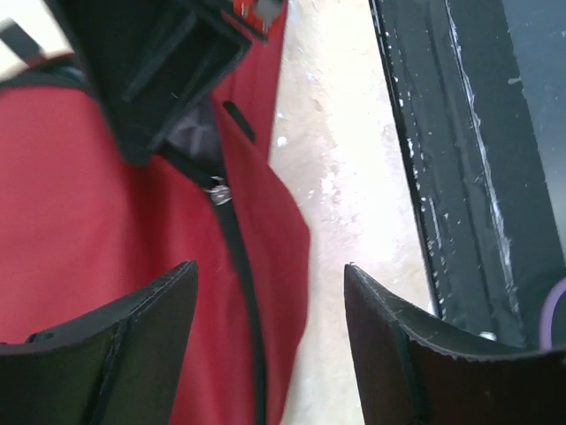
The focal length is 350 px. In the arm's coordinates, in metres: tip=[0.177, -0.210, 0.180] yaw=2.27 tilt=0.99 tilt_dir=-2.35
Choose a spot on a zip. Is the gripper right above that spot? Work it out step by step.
Zip: pixel (215, 186)
Going straight down, the gripper lands at: (298, 269)
Gap right in the picture: about -0.056 m
Gap up in the picture: about 0.059 m
Picture right, in the arm's axes = (cos(yaw), sin(yaw)) = (cos(2.27), sin(2.27)) = (-0.644, 0.765)
Picture up, in the arm's axes = (-sin(yaw), cos(yaw)) = (-0.765, -0.644)
Move = gap right * picture right + gap up * picture up = -0.056 * (-0.644, 0.765) + 0.059 * (-0.765, -0.644) = (-0.009, -0.081) m
New position = tip + move = (0.177, -0.210) + (-0.009, -0.081) = (0.168, -0.291) m
Distance to move = sqrt((-0.009)^2 + (-0.081)^2) = 0.081 m
Lined up (within 0.02 m)? 0.081 >= 0.02, so no
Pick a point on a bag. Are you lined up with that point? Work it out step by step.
Bag: pixel (91, 216)
Going straight down, the gripper lands at: (298, 269)
Gap right in the picture: about -0.123 m
Gap up in the picture: about 0.033 m
Picture right, in the arm's axes = (cos(yaw), sin(yaw)) = (cos(2.27), sin(2.27)) = (-0.644, 0.765)
Picture up, in the arm's axes = (-sin(yaw), cos(yaw)) = (-0.765, -0.644)
Move = gap right * picture right + gap up * picture up = -0.123 * (-0.644, 0.765) + 0.033 * (-0.765, -0.644) = (0.054, -0.115) m
New position = tip + move = (0.177, -0.210) + (0.054, -0.115) = (0.231, -0.325) m
Distance to move = sqrt(0.054^2 + (-0.115)^2) = 0.127 m
Lined up (within 0.02 m)? 0.127 >= 0.02, so no
